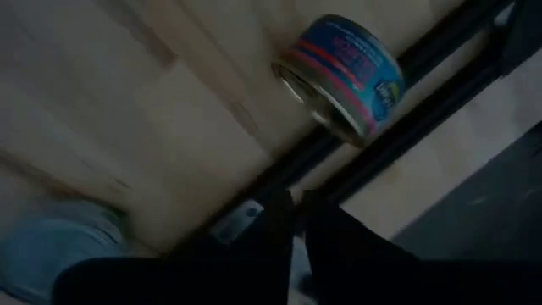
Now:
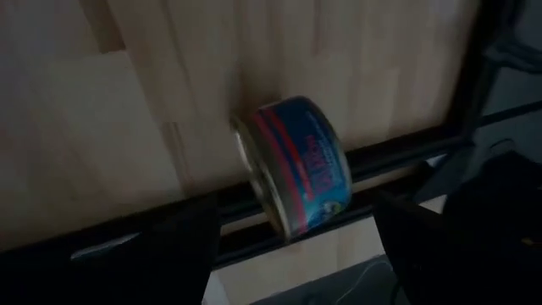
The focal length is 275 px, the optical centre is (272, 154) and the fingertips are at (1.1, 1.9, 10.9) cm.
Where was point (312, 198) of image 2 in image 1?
[362, 87]
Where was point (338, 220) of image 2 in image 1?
[424, 126]
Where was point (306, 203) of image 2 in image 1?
[360, 93]
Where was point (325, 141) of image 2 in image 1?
[354, 36]
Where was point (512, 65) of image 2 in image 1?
out of view
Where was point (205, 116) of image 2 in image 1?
[255, 81]
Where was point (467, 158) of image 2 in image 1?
out of view
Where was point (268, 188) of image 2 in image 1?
[325, 99]
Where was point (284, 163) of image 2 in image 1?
[326, 71]
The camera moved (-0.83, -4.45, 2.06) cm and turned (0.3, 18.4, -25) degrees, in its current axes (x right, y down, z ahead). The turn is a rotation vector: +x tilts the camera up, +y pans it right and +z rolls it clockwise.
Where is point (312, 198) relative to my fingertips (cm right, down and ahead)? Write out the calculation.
Match in image 1: (362, 87)
Lens distortion: small
Corrected for the turn = (362, 87) rotated by (-0.3, -18.4, 25) degrees = (291, 116)
Parallax in y = 116 - 198 = -82 px
Pixels from centre = 116 - 154 = -38 px
Depth = (focal length * move down - pixels from centre * move ahead) / parallax = (275 * (-4.45) - (-38) * 2.06) / (-82) = (-1223.75 - (-78.28)) / (-82) = -1145.47 / (-82) = 14.0 cm
Right of the camera = (x - centre x) * depth / focal length = (312 - 272) * 14.0 / 275 = 2.0 cm
Down from the camera = (y - centre y) * depth / focal length = (198 - 154) * 14.0 / 275 = 2.2 cm
Offset = (right, down, depth) - fingertips = (2.0, 2.2, 14.0) - (1.1, 1.9, 10.9) = (0.9, 0.3, 3.1) cm
If I closed now, would that point be between the fingertips? no
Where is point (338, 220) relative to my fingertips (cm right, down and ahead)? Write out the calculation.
Match in image 1: (424, 126)
Lens distortion: small
Corrected for the turn = (424, 126) rotated by (-0.3, -18.4, 25) degrees = (323, 172)
Parallax in y = 172 - 220 = -48 px
Pixels from centre = 172 - 154 = 18 px
Depth = (focal length * move down - pixels from centre * move ahead) / parallax = (275 * (-4.45) - 18 * 2.06) / (-48) = (-1223.75 - 37.08) / (-48) = -1260.83 / (-48) = 26.3 cm
Right of the camera = (x - centre x) * depth / focal length = (338 - 272) * 26.3 / 275 = 6.3 cm
Down from the camera = (y - centre y) * depth / focal length = (220 - 154) * 26.3 / 275 = 6.3 cm
Offset = (right, down, depth) - fingertips = (6.3, 6.3, 26.3) - (1.1, 1.9, 10.9) = (5.2, 4.4, 15.4) cm
If I closed now, would that point be between the fingertips? no
